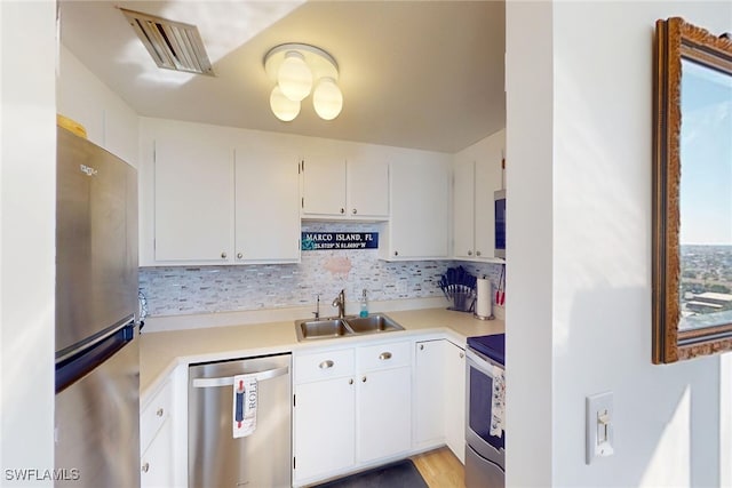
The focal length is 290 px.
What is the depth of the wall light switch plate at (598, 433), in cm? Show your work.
Edges: (599, 394), (599, 458)
Actual size ≈ 12.8 cm
Size in the image = 458 − 394 = 64 px
Depth = focal length × actual size ÷ size in the image = 290 × 12.8 ÷ 64 = 58.0 cm
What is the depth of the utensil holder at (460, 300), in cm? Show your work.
Edges: (448, 300), (475, 300)
Actual size ≈ 24.5 cm
Size in the image = 475 − 448 = 27 px
Depth = focal length × actual size ÷ size in the image = 290 × 24.5 ÷ 27 = 263.1 cm
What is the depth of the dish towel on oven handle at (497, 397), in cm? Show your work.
Edges: (499, 367), (496, 436)
Actual size ≈ 31.9 cm
Size in the image = √((499 − 496)² + (436 − 367)²) = 69 px
Depth = focal length × actual size ÷ size in the image = 290 × 31.9 ÷ 69 = 134.1 cm
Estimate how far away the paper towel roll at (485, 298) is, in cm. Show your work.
Edges: (484, 277), (484, 319)
Actual size ≈ 33.6 cm
Size in the image = 319 − 277 = 42 px
Depth = focal length × actual size ÷ size in the image = 290 × 33.6 ÷ 42 = 232.0 cm
